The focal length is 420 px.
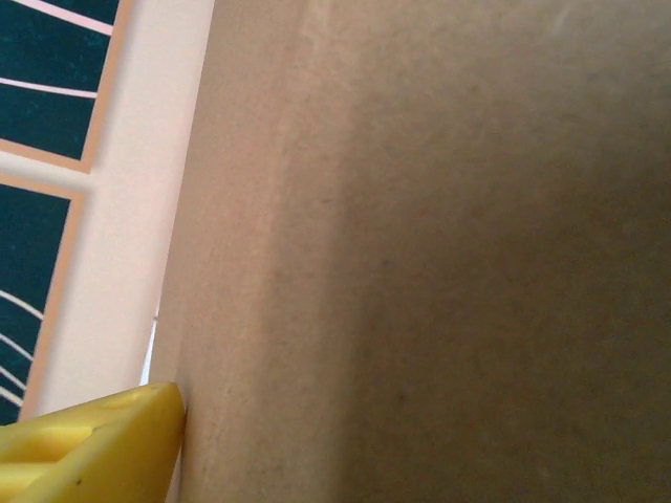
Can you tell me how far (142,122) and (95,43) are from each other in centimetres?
8.7

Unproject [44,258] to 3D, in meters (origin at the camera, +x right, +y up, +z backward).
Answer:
(-0.309, -0.005, -0.438)

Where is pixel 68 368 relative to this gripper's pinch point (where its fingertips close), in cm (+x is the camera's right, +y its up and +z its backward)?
(-30.2, -9.6, -37.3)

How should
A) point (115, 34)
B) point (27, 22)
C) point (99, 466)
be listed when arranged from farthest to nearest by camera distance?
point (115, 34) > point (27, 22) > point (99, 466)

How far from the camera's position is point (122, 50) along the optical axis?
450mm

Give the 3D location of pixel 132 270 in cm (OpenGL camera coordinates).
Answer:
(-23.8, -2.0, -49.0)

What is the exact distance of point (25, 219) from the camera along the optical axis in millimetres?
424

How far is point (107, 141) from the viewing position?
45.5 centimetres

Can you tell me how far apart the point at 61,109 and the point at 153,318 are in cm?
25.2

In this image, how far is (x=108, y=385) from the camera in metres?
0.49

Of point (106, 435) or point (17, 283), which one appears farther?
point (17, 283)

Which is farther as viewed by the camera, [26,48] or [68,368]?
[68,368]

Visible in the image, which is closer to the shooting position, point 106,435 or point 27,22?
point 106,435

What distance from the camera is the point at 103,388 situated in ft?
1.61

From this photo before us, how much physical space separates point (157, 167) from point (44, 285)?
0.582 ft

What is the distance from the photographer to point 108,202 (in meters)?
0.47

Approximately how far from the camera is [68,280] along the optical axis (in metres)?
0.45

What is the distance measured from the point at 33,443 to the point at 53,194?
1.479 ft

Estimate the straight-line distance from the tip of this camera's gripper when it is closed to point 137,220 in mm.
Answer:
460

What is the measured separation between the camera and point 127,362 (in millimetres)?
501

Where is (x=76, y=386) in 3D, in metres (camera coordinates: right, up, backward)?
(-0.297, -0.153, -0.473)

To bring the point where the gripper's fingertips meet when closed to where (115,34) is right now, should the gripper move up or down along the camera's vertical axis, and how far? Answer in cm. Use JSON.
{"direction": "up", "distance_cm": 27.2}

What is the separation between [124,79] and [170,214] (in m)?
0.16

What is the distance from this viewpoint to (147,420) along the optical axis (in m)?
0.08

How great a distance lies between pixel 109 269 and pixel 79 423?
0.46m

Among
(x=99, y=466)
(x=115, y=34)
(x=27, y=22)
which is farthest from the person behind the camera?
(x=115, y=34)

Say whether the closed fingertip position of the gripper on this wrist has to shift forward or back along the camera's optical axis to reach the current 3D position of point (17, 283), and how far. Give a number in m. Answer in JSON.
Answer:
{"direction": "forward", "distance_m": 0.334}
